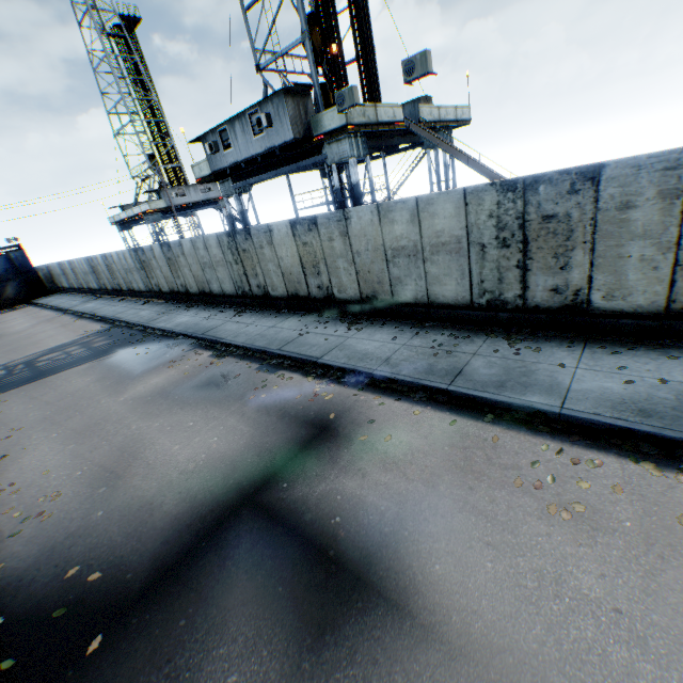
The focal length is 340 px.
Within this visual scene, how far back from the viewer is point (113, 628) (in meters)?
4.15

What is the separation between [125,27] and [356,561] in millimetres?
54623

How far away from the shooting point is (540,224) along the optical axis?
7.16 meters

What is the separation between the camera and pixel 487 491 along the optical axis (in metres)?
4.75

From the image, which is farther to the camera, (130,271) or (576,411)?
(130,271)

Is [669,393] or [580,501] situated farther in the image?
[669,393]

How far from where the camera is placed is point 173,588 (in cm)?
445

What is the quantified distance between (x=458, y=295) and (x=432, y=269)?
3.16 feet

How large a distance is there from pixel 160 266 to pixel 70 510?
1676 cm

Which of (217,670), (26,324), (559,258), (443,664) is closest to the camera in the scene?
(443,664)

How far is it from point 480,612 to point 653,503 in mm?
2560

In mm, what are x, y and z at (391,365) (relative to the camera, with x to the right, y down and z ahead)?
(1177, 570, 8102)

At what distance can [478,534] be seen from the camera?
4.24 meters

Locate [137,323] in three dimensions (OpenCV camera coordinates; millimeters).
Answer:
(-10688, -921, 17859)

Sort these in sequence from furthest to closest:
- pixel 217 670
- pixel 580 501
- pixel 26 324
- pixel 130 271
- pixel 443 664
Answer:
pixel 26 324 > pixel 130 271 > pixel 580 501 > pixel 217 670 > pixel 443 664

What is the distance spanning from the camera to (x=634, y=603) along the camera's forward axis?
130 inches

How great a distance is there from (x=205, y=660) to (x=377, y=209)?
9425 mm

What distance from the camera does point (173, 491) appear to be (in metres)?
6.09

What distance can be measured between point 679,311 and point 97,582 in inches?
417

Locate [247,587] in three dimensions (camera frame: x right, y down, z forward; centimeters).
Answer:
(-118, 306, 425)

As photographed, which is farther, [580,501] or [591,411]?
[591,411]

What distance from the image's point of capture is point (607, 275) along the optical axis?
22.4 feet

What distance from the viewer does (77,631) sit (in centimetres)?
421
